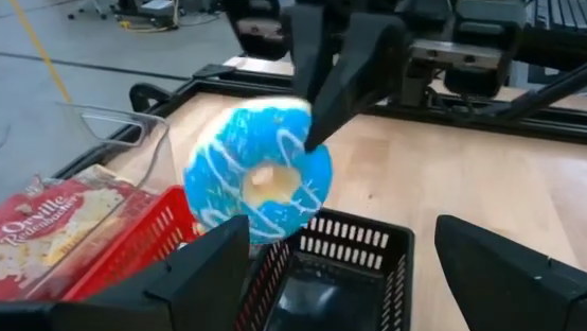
Could you check which is nearer to the camera, the spot at <479, 286> or the spot at <341, 184>? Answer in a sentence.
The closer one is the spot at <479, 286>.
In this photo, does the spot at <335, 86> lie less than 9 cm from the point the shot was taken from? Write 1 for yes and 0 for no.
0
From the camera's viewpoint, is the spot at <507, 250> closer in than the spot at <86, 52>? Write 1 for yes and 0 for no.
1
Give the depth of the spot at <158, 24> relative to the camera. Tell me briefly.
About 402.1 cm from the camera.
